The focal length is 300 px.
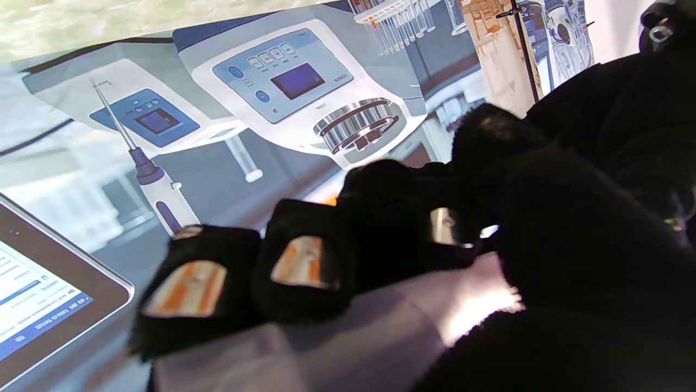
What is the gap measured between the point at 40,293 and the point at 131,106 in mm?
315

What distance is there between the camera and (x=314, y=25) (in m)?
0.772

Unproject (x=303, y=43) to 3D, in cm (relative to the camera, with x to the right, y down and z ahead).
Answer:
(-10.7, -38.5, 74.3)

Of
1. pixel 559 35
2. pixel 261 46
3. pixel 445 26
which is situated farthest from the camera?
pixel 559 35

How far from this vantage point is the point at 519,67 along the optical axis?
99.97 inches

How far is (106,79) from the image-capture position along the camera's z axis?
0.485 m

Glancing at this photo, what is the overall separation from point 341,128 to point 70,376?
0.700 meters

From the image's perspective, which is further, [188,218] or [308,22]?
[308,22]

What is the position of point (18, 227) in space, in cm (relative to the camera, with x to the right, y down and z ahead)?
(-46.7, 4.3, 41.4)

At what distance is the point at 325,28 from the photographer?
796mm

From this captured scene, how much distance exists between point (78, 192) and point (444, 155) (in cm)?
105.6

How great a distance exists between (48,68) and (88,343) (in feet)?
1.397

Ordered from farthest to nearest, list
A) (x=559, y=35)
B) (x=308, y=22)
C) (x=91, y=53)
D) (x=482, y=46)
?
(x=482, y=46), (x=559, y=35), (x=308, y=22), (x=91, y=53)

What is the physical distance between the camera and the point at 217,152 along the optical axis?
0.582 meters

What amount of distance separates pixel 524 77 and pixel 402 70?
2.128 m

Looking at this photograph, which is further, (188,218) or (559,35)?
(559,35)

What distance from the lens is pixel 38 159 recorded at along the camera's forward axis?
0.430 meters

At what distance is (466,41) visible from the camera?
1.111 meters

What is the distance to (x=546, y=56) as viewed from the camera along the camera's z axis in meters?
1.480

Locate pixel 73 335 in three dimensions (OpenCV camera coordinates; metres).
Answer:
(-0.414, 0.210, 0.443)

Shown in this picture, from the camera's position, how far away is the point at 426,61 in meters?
1.122

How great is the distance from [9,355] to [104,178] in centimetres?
27.4

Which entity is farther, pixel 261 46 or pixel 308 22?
pixel 308 22
